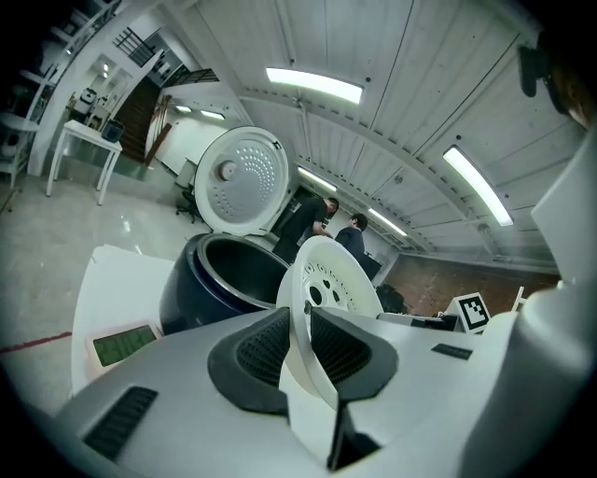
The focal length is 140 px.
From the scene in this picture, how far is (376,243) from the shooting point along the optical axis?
467.0cm

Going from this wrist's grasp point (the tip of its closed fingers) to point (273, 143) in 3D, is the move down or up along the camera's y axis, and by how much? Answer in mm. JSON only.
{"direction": "up", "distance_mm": 288}

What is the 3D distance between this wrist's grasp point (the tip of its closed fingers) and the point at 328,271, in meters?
0.076

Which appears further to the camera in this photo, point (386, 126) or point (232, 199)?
point (386, 126)

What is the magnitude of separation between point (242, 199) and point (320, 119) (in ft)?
7.635

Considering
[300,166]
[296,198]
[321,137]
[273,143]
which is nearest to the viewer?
[273,143]

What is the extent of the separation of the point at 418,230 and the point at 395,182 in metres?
1.810

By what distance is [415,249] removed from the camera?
385.5 cm

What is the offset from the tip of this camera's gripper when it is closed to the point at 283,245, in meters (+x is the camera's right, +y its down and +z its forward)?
(-0.211, 0.026, 1.622)

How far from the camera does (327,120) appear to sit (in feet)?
5.686

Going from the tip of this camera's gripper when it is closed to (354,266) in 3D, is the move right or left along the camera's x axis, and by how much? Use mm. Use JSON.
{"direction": "right", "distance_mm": 74}

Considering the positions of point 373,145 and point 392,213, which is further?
point 392,213

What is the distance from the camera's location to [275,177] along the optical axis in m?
0.383

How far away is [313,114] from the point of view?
1.746 m

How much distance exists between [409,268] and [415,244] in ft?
2.573

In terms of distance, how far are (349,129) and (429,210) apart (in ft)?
7.277

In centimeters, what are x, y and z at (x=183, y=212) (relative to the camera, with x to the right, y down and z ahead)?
(-238.9, -54.3, 239.4)

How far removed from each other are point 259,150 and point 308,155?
12.139 ft

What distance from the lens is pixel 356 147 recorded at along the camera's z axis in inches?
85.04

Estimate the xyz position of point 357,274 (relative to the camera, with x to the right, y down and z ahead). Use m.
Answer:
(0.087, 0.053, 0.199)

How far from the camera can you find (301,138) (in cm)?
282.8

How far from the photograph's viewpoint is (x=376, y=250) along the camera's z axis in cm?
467.9

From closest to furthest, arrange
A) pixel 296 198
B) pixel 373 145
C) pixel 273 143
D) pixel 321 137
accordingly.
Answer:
pixel 273 143
pixel 373 145
pixel 321 137
pixel 296 198

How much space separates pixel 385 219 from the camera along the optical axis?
10.785ft

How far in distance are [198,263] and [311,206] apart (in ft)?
5.322

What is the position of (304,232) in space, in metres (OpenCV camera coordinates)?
(0.063, -0.071, 1.724)

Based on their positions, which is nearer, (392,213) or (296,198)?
(392,213)
